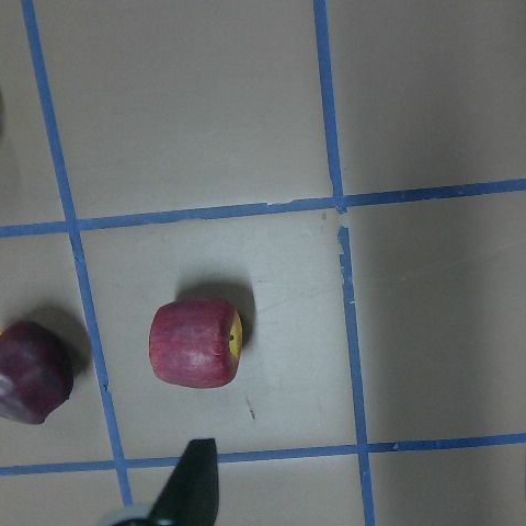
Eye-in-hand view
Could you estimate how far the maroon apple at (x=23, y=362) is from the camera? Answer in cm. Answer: ~43.1 cm
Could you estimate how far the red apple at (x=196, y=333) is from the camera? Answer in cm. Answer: ~40.7 cm
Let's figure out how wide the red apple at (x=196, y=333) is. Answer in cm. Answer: ~7.5 cm
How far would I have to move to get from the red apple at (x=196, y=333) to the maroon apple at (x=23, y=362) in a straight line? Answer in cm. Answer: ~15.8 cm
